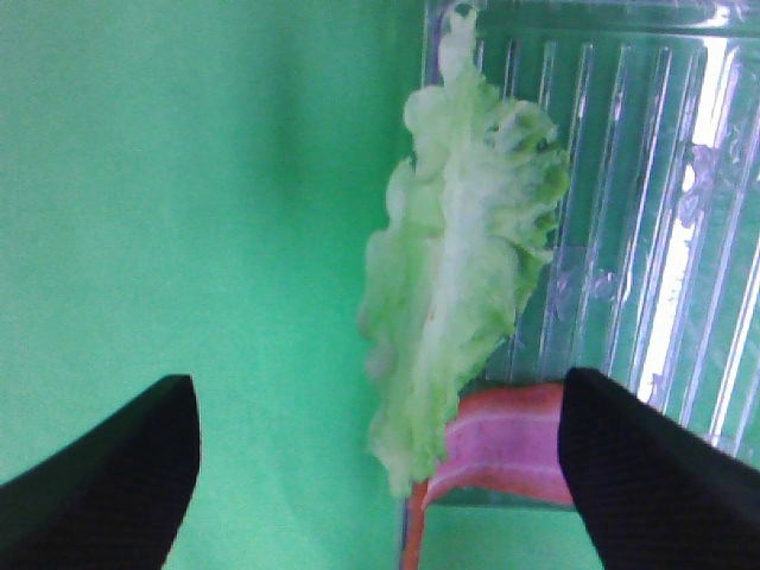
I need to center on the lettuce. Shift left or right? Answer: Right.
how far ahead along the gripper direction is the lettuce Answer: 7.9 cm.
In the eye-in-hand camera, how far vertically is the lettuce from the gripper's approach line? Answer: Up by 0.5 cm.
